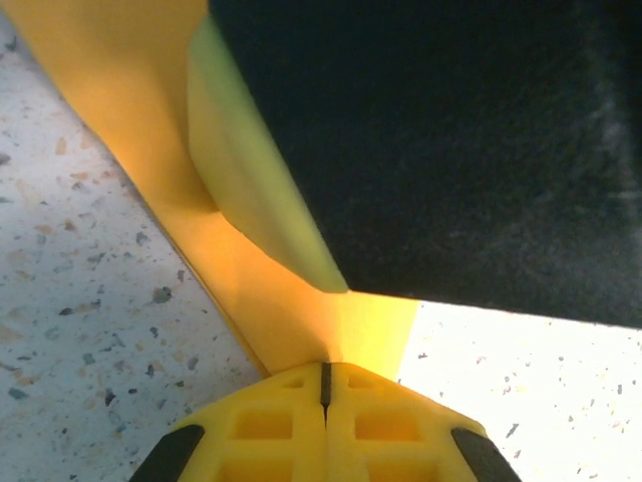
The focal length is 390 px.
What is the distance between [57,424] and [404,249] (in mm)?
77

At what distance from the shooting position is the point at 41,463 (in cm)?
7.5

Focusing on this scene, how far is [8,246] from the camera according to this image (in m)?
0.069

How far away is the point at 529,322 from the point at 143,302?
4.15 inches

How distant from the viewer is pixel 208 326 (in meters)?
0.083

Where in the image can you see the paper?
(251,252)

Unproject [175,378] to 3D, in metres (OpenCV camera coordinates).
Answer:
(-0.031, 0.029, 0.082)

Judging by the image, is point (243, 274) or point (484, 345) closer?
point (243, 274)

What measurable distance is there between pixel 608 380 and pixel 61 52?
177 mm

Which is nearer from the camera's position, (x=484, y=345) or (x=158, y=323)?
(x=158, y=323)

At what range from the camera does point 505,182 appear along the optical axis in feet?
0.116

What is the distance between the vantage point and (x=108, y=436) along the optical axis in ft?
0.259

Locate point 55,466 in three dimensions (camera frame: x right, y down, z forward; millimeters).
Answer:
(-52, 45, 76)

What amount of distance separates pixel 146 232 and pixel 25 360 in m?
0.032

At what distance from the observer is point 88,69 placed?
0.228 ft

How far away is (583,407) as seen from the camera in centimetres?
13.0

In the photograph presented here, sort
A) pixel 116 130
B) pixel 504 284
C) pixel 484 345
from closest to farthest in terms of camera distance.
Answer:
pixel 504 284 < pixel 116 130 < pixel 484 345

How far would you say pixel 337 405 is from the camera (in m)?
0.069
